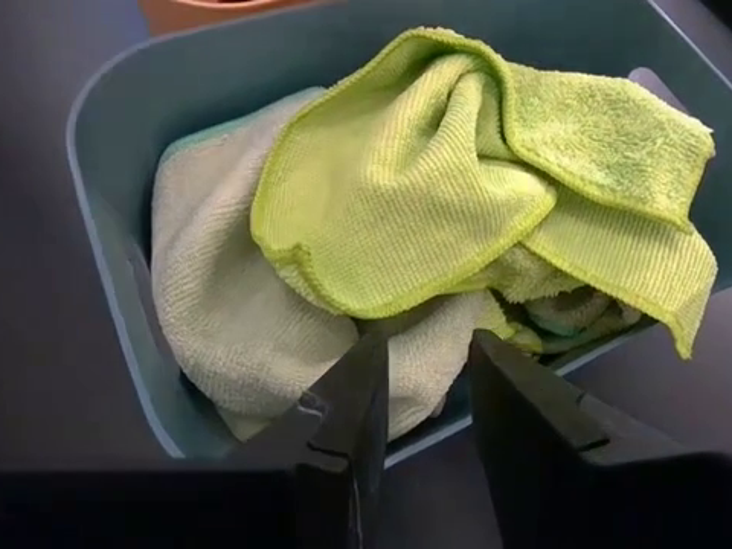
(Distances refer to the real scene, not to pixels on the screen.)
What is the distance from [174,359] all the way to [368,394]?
0.122m

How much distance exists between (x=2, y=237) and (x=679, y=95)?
371 millimetres

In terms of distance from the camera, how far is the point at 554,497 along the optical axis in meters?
0.065

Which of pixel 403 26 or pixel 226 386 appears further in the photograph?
pixel 403 26

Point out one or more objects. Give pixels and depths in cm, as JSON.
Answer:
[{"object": "lime green towel", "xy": [438, 182], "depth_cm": 16.0}]

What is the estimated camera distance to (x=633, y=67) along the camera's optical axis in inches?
10.09

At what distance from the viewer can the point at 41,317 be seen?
26.9 cm

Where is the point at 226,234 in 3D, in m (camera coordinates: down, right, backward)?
(-0.015, -0.052, -0.188)

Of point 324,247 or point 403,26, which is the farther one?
point 403,26

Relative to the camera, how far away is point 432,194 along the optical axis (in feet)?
0.531

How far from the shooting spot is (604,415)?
0.220 feet

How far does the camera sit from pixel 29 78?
337 millimetres

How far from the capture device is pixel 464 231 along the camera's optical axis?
168 mm

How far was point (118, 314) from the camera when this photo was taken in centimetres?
14.5

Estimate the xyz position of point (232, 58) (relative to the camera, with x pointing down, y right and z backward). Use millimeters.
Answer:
(-92, -57, -215)

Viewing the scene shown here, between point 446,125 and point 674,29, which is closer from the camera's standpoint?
point 446,125

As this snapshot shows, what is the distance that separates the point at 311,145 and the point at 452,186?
0.066 meters

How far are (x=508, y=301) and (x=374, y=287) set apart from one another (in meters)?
0.072
